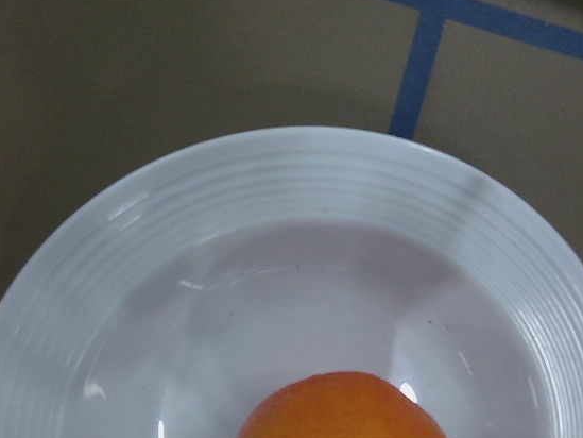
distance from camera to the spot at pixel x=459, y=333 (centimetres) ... 17
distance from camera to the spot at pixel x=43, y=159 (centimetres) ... 18
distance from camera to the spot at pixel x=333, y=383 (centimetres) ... 14
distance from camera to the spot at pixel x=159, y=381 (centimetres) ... 17
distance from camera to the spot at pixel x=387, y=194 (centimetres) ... 15
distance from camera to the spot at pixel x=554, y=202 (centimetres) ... 19
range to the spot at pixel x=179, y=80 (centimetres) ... 18
